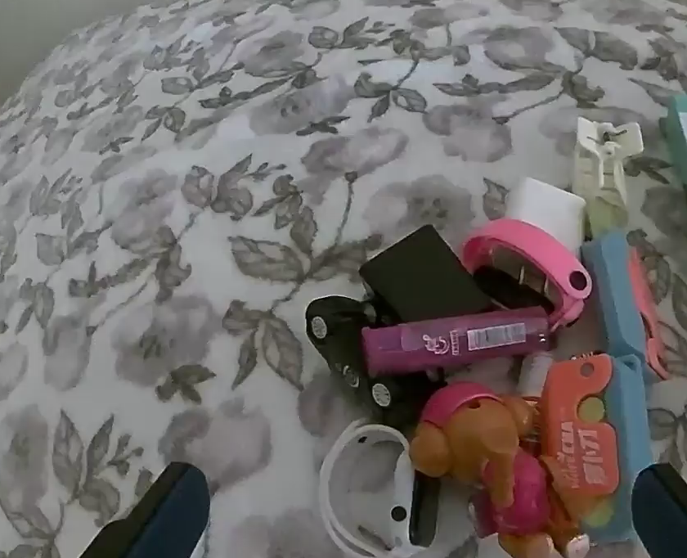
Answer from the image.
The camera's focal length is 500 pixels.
point (19, 299) depth from viewpoint = 35.0 centimetres
depth to point (105, 232) = 35.4 centimetres
extra camera distance point (387, 33) compared to point (292, 488) = 18.6 centimetres
